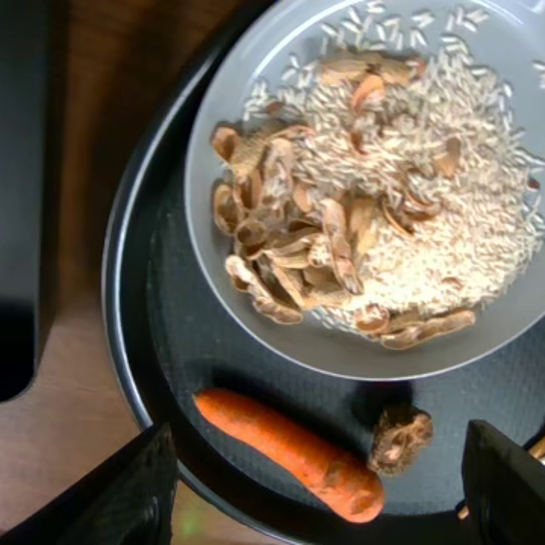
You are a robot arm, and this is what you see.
gripper pushed 30 cm where it points... still short of the bowl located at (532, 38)?
1: Yes 2: No

2

What's the sideways correction so the jaws line up with the bowl?
1: 8.4 cm left 2: 8.4 cm right

2

Homework: in the wrist camera image, how far above or below the gripper axis is the bowl?
1: 7.1 cm down 2: 7.1 cm up

2

